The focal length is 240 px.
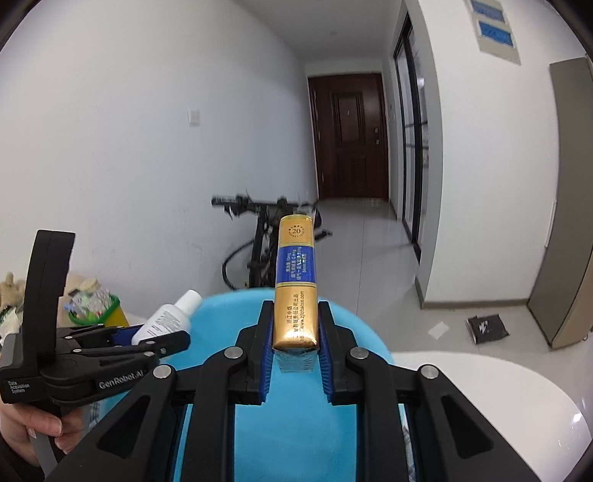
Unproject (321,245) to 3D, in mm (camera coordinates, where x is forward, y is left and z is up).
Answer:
(2440, -260, -51)

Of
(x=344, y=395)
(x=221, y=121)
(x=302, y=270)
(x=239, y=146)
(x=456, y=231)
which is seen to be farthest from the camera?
(x=239, y=146)

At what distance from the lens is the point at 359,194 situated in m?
3.859

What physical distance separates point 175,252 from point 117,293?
36.6 cm

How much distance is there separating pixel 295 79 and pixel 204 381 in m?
3.387

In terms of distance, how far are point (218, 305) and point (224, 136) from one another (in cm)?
130.7

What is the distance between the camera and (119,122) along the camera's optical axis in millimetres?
612

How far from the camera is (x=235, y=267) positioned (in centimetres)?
153.5

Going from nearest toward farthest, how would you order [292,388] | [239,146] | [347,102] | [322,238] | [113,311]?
[292,388], [113,311], [239,146], [322,238], [347,102]

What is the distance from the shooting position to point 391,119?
111.99 inches

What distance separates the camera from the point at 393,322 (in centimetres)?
133.1

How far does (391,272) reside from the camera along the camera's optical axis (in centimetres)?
184.9

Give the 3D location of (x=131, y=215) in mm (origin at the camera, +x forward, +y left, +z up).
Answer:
(742, 634, 104)

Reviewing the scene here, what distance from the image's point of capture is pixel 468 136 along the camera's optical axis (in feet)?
2.985

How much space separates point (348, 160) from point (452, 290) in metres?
2.878

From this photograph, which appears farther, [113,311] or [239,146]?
[239,146]

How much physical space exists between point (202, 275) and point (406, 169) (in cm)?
247.1

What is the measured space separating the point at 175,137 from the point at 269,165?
115.5cm

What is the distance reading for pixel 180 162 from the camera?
983mm

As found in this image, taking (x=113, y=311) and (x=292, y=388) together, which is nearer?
(x=292, y=388)

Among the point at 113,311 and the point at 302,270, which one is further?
the point at 113,311

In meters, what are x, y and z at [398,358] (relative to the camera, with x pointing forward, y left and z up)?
(0.316, -0.162, -0.184)

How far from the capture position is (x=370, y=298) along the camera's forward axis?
158.2 cm
